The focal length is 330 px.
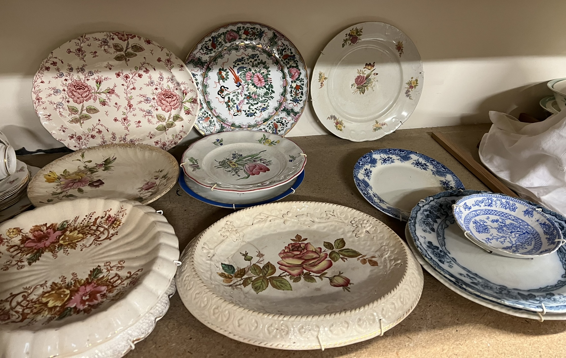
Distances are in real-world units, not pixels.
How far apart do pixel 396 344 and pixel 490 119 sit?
989mm

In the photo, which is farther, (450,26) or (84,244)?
(450,26)

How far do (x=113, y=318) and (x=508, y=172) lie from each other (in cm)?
101

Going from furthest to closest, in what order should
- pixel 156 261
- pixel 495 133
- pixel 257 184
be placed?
1. pixel 495 133
2. pixel 257 184
3. pixel 156 261

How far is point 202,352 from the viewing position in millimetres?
534

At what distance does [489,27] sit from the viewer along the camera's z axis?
1.08 m

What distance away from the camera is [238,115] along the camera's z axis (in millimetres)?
1022

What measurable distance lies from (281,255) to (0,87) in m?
0.88

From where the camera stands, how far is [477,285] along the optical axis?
60cm

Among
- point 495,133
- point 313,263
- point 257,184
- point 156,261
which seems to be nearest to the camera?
point 156,261

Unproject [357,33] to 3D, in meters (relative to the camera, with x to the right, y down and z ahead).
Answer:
(0.22, -0.44, 1.00)

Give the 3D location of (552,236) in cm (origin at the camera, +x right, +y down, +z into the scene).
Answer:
(54, 12, 67)

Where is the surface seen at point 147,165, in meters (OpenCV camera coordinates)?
(-0.35, -0.04, 0.86)

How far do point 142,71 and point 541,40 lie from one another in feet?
4.28

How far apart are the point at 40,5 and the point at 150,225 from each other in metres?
0.66

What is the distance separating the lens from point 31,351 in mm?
413

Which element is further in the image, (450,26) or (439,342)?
(450,26)

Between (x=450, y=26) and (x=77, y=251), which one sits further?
(x=450, y=26)

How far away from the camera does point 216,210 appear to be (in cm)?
83

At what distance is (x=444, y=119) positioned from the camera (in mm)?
1268

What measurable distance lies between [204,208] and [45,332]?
439 millimetres

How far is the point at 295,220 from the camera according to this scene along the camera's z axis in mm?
740

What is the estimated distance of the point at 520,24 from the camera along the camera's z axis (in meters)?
1.10
